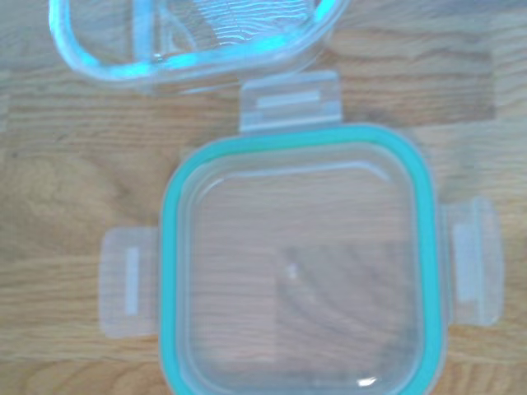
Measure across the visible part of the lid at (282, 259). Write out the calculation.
Actual span ≈ 12.6 cm
Endpoints: (160, 260), (437, 259)
Span in the image = √((437 - 160)² + (260 - 259)²) = 277 px
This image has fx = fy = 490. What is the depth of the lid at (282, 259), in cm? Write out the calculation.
Depth = focal length · actual span / span in the image = 490 · 12.6 / 277 = 22.3 cm
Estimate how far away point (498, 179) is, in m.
0.22
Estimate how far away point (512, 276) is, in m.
0.21
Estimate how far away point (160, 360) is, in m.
0.24
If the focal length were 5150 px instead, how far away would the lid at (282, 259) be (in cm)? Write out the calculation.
Depth = focal length · actual span / span in the image = 5150 · 12.6 / 277 = 234.3 cm
